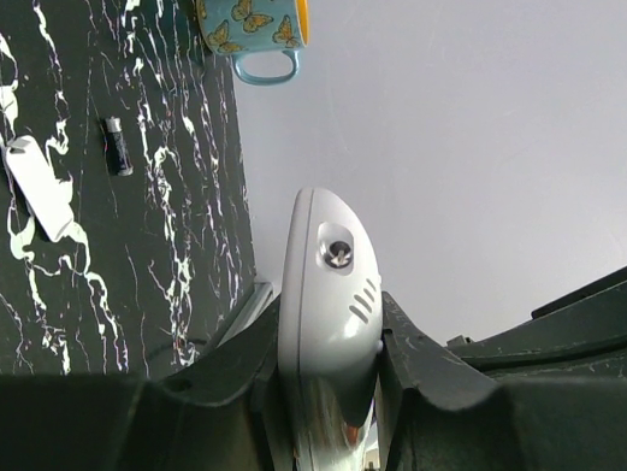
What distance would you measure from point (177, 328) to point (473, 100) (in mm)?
518

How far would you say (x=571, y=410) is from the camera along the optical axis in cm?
3.2

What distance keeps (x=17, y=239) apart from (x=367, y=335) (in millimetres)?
246

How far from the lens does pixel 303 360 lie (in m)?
0.08

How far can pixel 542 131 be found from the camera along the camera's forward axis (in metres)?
0.68

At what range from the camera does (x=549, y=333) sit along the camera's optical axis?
173 millimetres

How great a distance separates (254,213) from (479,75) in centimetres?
39.8

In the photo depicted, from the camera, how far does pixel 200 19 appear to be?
1.746ft

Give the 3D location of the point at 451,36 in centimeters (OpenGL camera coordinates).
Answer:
(20.0, 28.6, -66.3)

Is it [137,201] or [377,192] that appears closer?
[137,201]

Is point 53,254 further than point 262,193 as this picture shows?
No

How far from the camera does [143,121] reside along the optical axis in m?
0.41

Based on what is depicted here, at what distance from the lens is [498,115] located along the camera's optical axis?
0.68 meters

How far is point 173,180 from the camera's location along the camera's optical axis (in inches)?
18.01

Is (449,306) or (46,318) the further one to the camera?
(449,306)

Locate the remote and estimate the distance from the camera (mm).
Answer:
[325, 270], 87 mm

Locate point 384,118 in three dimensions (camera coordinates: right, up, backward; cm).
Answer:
(10.8, 17.6, -70.5)

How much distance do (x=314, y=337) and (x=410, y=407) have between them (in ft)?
0.07
